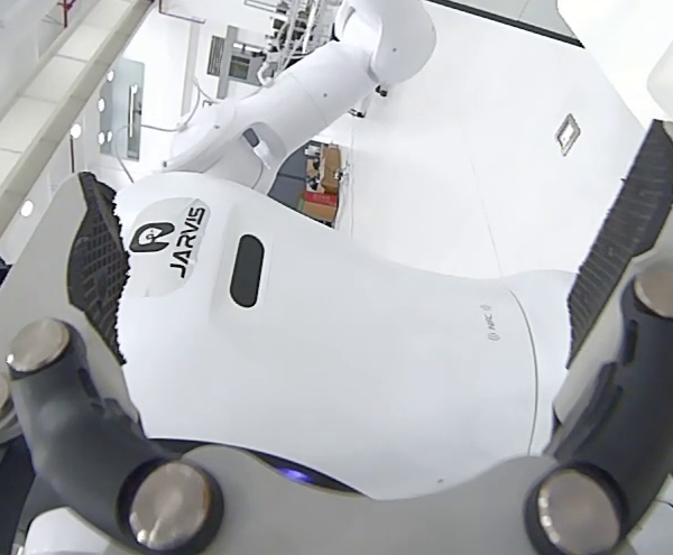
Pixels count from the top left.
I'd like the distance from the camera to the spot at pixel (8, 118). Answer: About 4.95 metres
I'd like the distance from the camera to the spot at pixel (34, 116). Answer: About 4.97 metres
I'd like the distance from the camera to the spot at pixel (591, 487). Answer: About 0.06 metres
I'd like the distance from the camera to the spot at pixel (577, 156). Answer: About 1.87 metres
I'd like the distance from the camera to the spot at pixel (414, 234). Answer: About 3.23 metres
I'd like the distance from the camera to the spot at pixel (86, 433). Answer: About 0.07 metres
